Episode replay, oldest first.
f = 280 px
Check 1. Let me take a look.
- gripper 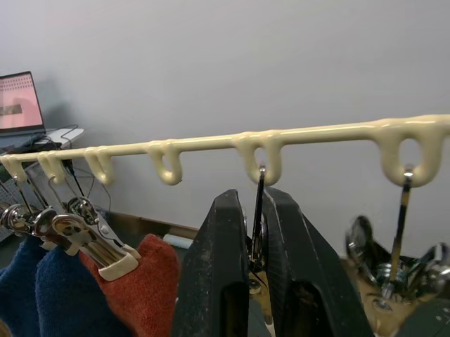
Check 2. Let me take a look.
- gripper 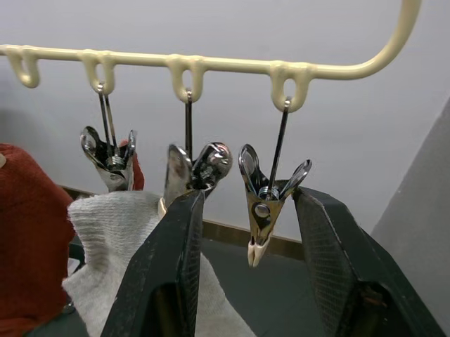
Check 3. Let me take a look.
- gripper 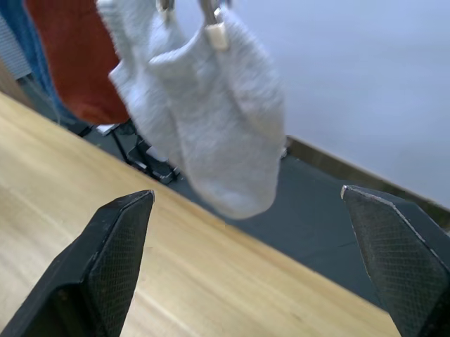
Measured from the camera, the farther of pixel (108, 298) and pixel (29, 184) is pixel (29, 184).
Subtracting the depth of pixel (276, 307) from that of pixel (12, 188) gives 116mm.
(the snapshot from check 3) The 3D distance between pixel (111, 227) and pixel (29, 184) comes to 408mm.
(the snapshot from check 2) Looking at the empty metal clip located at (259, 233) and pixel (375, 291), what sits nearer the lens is pixel (375, 291).
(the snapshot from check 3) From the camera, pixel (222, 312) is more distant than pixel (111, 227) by 201mm.
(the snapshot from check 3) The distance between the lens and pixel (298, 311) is 265mm.
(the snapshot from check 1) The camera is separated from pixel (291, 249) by 66mm.
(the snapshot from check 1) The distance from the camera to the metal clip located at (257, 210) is 97mm.
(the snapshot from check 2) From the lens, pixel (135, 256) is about 70mm away.
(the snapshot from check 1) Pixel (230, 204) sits 82mm from the camera.
